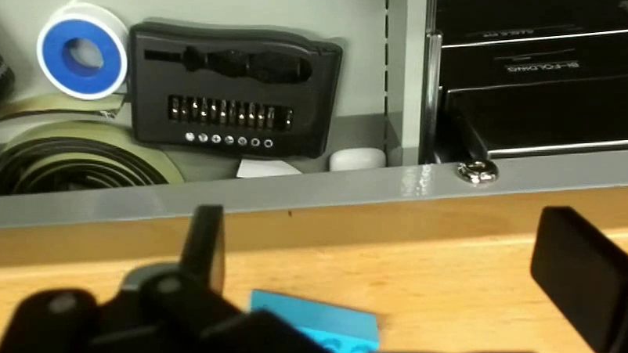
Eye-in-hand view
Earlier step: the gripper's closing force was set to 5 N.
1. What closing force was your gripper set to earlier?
My gripper's closing force was set to 5 N.
2. Give me the depth of the brick at (327, 316).
Looks like 0.288 meters.
3. Find the difference in distance from the camera, point (200, 191) versus point (619, 309).
Roughly 0.201 meters farther from the camera.
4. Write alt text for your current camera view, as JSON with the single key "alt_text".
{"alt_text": "A robot gripper above a wooden surface beside a grey drawer of tools and supplies"}
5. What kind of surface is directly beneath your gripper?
A light wooden surface
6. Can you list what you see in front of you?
I see an open metal drawer holding a white and blue roll of tape, a coiled strip, a black case of screwdriver bits and some black boxes, with a blue block on the wood below it.
